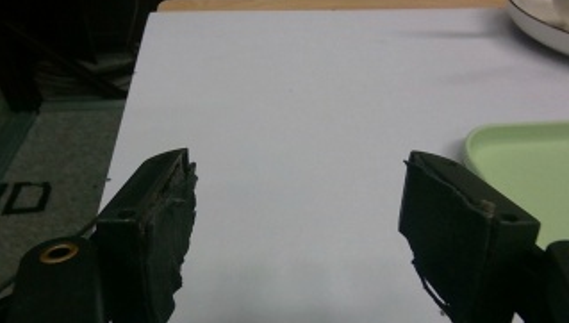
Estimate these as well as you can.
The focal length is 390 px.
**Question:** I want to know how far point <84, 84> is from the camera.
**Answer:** 50.8 inches

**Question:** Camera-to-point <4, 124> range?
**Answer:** 48.5 inches

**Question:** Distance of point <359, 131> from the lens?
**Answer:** 10.8 inches

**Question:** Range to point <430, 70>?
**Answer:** 13.6 inches

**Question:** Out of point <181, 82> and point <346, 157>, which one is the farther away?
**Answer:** Point <181, 82>

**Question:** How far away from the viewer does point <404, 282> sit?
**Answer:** 7.4 inches

